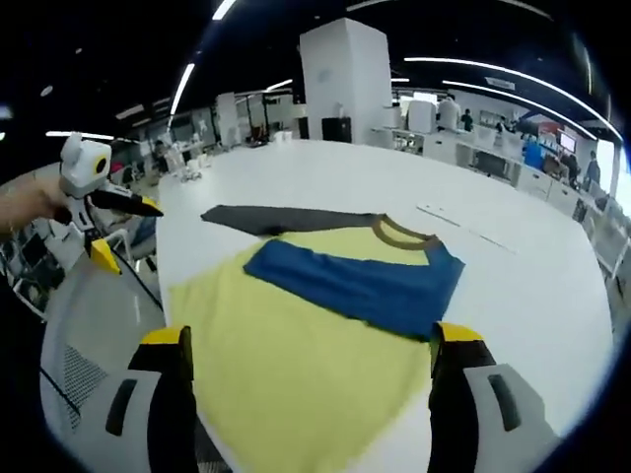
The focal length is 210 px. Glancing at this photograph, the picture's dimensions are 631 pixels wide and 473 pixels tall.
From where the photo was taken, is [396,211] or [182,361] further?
[396,211]

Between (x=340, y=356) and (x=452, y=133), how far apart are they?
3.105 metres

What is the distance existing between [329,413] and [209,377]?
14.2 centimetres

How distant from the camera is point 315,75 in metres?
2.574

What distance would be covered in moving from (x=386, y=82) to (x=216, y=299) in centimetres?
366.6

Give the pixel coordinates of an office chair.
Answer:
[79,325]

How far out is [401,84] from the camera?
468.3cm

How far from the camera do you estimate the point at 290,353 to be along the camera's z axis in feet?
0.694

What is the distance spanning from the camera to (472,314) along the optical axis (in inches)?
8.19

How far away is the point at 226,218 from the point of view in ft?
1.684

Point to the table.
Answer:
[513, 286]

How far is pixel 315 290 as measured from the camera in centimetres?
29.0

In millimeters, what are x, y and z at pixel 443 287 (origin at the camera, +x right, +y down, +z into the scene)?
(189, 72, 250)

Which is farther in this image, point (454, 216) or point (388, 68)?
point (388, 68)

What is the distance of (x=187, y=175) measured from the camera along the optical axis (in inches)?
38.35

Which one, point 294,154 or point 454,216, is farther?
point 294,154

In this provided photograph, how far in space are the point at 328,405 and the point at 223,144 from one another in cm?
618.4

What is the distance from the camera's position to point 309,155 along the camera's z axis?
3.385 ft

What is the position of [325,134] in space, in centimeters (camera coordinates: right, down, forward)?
(20.8, -145.2, 269.6)
